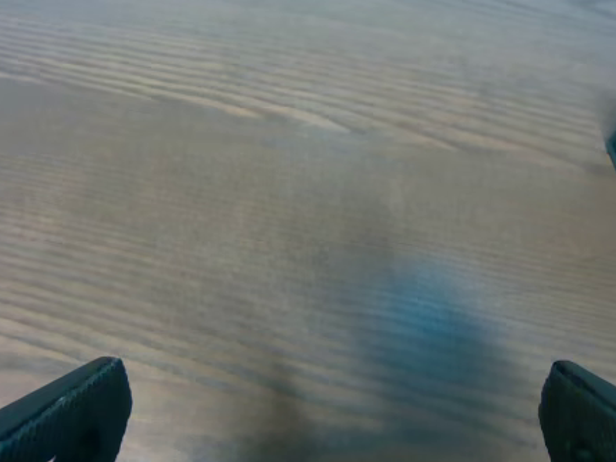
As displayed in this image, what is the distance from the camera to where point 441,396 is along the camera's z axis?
0.204m

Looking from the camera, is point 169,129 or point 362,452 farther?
point 169,129

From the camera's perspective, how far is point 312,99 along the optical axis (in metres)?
0.326

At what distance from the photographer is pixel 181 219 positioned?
0.854 feet

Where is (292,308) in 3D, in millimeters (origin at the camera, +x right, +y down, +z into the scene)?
(-8, 39, 229)

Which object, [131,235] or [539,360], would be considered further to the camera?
[131,235]

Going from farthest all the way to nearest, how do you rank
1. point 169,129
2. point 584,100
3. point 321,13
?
1. point 321,13
2. point 584,100
3. point 169,129

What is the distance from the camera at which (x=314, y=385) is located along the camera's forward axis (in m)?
0.207

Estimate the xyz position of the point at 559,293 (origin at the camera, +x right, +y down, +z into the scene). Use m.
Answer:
(0.137, 0.034, 0.236)

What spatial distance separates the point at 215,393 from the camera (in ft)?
0.672

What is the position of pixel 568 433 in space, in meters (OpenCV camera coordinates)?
(0.050, 0.039, 0.083)

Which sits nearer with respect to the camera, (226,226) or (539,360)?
(539,360)

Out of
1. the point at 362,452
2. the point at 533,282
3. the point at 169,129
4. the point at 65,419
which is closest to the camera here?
the point at 65,419

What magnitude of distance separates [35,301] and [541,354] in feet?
0.827

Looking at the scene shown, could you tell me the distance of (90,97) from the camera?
0.321 m

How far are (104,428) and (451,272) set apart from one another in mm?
193

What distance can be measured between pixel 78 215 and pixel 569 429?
0.843 feet

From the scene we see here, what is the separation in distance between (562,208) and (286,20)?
0.272 m

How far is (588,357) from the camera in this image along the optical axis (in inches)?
8.49

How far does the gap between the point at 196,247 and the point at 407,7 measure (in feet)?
1.020

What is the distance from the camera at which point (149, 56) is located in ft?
1.155

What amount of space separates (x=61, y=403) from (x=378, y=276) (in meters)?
0.182

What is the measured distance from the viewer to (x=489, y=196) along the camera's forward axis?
10.88 inches
